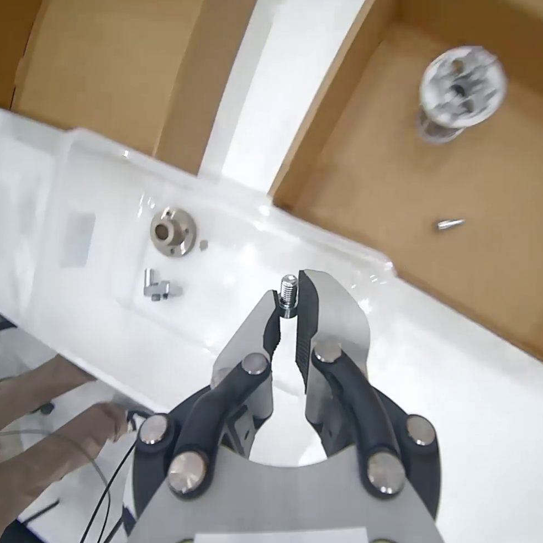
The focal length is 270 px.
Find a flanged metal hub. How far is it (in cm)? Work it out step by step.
Pixel: (171, 230)
Endpoints: (173, 207), (173, 257)
Span in the image = 257 - 207 = 50 px
Real span ≈ 5.7 cm
Depth = focal length · real span / span in the image = 270 · 5.7 / 50 = 30.8 cm
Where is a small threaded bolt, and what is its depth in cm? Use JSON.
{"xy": [288, 297], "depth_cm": 12.5}
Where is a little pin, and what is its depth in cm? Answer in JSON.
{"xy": [448, 224], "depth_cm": 24.9}
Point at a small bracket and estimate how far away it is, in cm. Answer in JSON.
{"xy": [156, 285], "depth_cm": 31.9}
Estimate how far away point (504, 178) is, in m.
0.239
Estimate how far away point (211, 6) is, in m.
0.213
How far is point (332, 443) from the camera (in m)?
0.084
